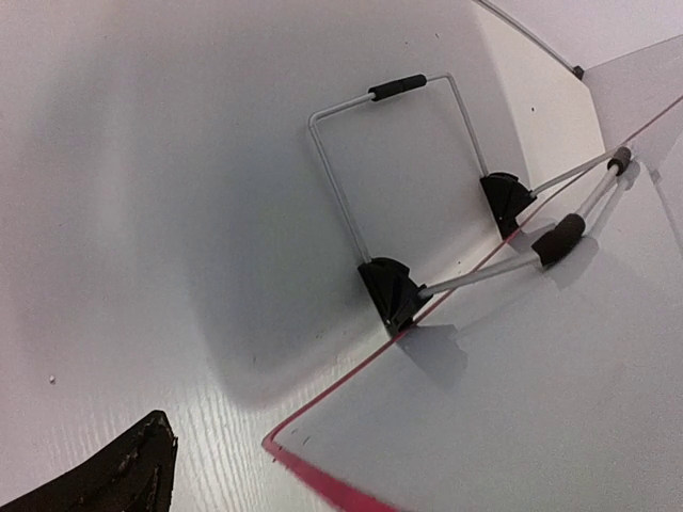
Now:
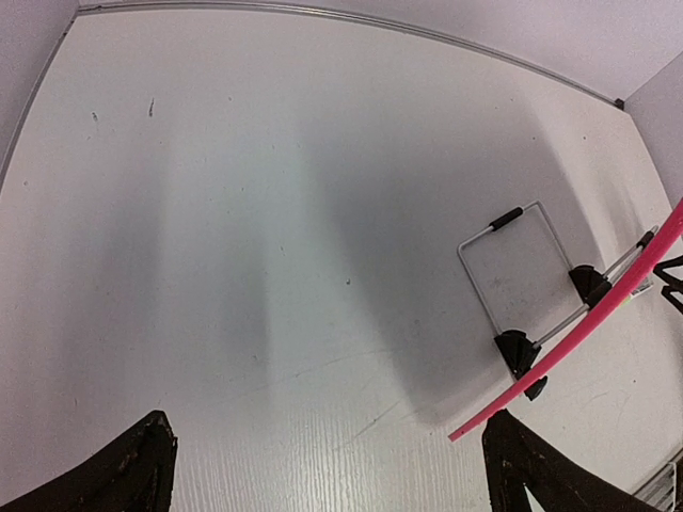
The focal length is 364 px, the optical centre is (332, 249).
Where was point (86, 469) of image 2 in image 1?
on the gripper
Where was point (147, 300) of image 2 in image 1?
out of view
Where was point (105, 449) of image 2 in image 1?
on the gripper
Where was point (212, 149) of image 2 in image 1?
out of view
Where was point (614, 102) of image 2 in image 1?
[571, 69]
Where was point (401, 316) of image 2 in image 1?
hidden
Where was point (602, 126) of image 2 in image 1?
[557, 97]
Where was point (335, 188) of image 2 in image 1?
[43, 197]
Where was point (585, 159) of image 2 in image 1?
[529, 140]
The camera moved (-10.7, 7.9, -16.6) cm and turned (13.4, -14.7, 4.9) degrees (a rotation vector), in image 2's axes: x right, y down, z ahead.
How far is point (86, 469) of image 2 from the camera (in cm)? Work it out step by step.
In image 1: it moves with the camera, so can't triangulate
Estimated depth ~ 5.7 cm
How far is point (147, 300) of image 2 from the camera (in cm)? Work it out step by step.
In image 1: out of view, so can't triangulate
Estimated depth ~ 26.2 cm
